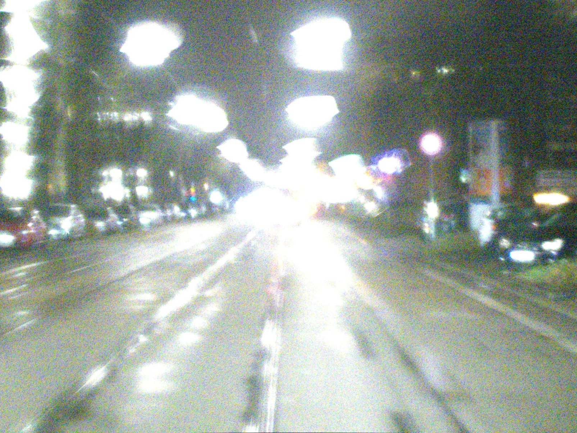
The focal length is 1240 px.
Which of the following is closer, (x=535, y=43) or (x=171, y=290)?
(x=171, y=290)

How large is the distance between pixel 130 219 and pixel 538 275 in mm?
51054

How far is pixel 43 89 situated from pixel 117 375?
1385 inches

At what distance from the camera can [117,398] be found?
31.3 ft

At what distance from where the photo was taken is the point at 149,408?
905cm

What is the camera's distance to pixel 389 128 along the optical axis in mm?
36706

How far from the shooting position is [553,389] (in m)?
10.2

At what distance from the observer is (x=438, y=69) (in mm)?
36465

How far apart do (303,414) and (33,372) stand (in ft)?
10.9

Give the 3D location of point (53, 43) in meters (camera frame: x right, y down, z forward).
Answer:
(-9.04, -6.62, 47.48)

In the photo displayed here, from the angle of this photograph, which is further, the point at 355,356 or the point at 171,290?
the point at 171,290

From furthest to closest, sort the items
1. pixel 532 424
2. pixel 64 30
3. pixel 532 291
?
pixel 64 30
pixel 532 291
pixel 532 424

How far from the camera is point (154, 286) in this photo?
20.9 m

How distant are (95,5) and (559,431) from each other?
4208 cm

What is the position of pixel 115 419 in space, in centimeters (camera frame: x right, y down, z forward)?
(-121, 140, 862)

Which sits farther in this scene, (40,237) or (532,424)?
(40,237)

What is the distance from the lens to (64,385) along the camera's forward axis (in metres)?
10.4

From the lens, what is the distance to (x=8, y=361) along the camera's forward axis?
11.6 meters

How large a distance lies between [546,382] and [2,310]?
8.98 meters

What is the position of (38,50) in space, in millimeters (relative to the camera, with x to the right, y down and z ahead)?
(-9609, -6316, 47409)

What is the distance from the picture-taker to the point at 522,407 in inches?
364

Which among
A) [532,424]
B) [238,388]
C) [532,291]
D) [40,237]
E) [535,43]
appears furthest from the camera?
[40,237]

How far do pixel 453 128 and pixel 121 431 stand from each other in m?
29.2
